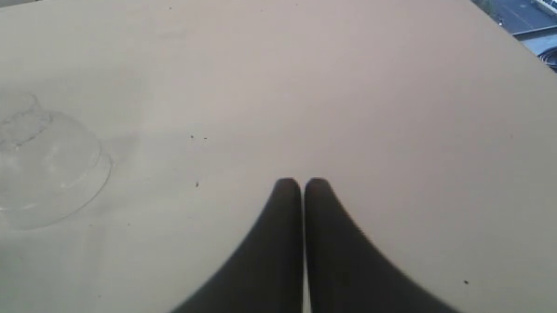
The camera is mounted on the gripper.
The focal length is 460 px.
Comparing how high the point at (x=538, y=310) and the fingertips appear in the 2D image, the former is lower.
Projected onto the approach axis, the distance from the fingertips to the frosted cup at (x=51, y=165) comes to 0.207 m.
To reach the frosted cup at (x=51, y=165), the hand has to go left.
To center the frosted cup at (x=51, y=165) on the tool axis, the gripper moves 0.176 m to the left and 0.090 m down.
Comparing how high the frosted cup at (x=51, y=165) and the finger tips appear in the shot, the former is higher.
